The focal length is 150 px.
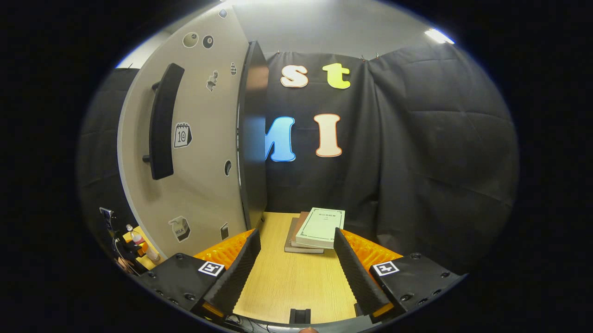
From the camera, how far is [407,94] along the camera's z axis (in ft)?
1.729

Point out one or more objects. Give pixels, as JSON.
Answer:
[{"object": "open cabinet door", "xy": [194, 152]}]

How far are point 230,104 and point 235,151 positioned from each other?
0.139 meters

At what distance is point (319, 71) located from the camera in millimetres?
749

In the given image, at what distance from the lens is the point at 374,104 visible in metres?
0.725

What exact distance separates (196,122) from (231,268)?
245mm

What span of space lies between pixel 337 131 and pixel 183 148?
29.44 inches

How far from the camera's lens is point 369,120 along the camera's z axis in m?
0.744

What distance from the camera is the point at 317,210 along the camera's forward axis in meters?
0.629

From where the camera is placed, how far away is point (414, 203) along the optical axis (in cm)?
54.9

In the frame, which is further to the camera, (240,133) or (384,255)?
(240,133)

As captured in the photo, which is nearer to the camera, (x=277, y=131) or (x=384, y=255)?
(x=384, y=255)

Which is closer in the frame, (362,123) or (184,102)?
(184,102)

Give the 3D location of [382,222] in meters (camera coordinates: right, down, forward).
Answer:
(0.478, 0.337, 0.684)

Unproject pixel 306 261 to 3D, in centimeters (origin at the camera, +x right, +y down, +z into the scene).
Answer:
(3.1, 37.5, 43.8)

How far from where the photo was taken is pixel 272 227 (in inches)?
26.47

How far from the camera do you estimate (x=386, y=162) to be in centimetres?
67.6

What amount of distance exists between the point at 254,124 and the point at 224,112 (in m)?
0.187
